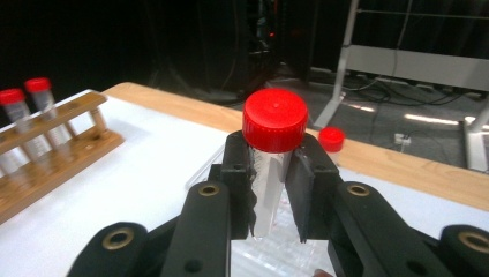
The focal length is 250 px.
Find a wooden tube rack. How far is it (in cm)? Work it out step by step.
Location: (25, 184)
Endpoints: (32, 128), (66, 180)
Size in the image = √((66 - 32)² + (180 - 128)²) = 62 px
True size ≈ 8.4 cm
Distance = focal length × true size / size in the image = 250 × 8.4 / 62 = 33.9 cm
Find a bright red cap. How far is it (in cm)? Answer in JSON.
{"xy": [331, 135], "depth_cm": 20.0}
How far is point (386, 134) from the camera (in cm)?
140.2
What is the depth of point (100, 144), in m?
0.390
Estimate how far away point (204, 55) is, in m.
1.529
